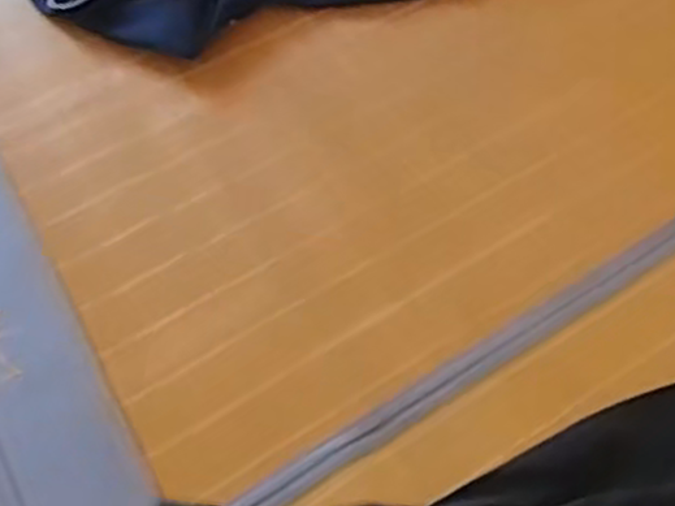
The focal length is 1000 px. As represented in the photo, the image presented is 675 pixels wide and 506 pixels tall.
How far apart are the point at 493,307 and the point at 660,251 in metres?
0.154

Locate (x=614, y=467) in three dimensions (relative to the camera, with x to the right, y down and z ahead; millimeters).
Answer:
(190, 146, 669)

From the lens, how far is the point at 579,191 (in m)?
0.902

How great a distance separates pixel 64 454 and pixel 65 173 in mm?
275

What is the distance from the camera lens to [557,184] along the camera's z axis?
90.9cm

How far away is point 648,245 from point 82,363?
1.544ft

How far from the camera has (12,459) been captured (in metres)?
0.805

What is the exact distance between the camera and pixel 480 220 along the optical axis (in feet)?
2.913

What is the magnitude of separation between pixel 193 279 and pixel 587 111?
0.415 m

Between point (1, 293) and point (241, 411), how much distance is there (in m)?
0.238

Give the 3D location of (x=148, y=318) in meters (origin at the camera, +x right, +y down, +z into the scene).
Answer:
(-0.143, 0.049, 0.845)

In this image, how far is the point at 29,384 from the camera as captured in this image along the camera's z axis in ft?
2.749

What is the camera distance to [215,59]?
101.1 centimetres

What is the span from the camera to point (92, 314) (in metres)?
0.854

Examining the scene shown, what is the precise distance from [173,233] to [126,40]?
0.248 m

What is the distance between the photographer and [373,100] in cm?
96.3

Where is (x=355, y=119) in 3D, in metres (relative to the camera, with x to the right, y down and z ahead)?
(0.021, -0.128, 0.955)

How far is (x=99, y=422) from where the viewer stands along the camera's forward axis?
79.6cm
